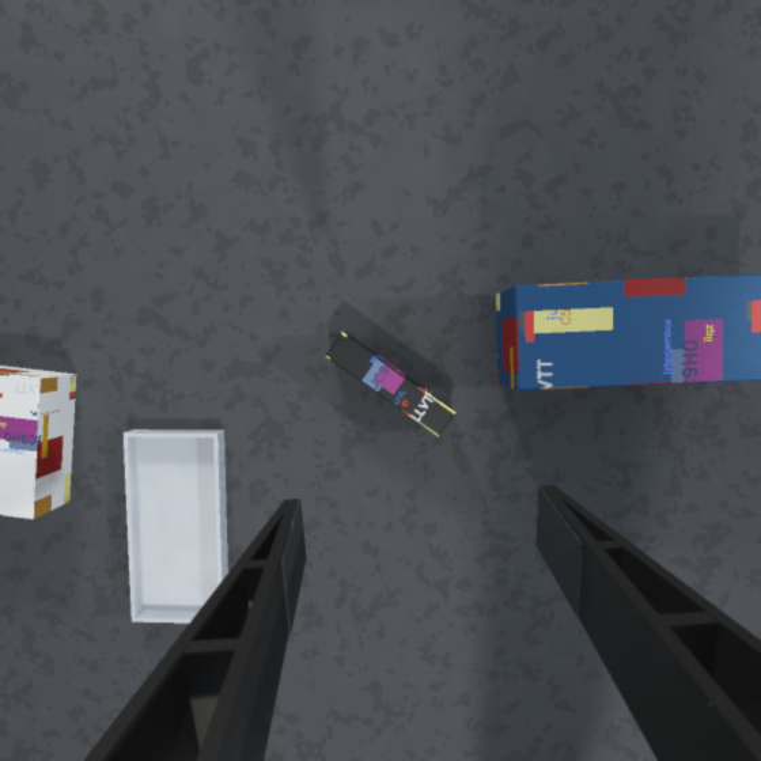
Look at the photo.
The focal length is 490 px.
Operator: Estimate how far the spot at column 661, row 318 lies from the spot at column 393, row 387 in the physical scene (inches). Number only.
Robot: 5
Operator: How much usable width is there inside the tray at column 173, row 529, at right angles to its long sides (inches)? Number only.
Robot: 2
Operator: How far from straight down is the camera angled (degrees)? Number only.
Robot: 5
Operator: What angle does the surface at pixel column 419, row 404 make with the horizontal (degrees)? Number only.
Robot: 0
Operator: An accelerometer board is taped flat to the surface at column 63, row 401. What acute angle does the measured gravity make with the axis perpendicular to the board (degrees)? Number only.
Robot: 90
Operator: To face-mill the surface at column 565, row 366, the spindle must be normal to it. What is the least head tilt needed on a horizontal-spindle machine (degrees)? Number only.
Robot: 90
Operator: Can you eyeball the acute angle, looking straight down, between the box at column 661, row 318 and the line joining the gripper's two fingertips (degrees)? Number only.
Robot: 0
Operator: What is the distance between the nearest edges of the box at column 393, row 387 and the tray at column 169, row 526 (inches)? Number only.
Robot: 3
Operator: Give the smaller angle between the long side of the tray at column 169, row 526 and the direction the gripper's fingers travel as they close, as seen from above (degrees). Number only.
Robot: 87
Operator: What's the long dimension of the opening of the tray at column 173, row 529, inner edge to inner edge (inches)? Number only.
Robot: 4
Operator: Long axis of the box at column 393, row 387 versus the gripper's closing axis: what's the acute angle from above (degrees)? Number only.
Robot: 38
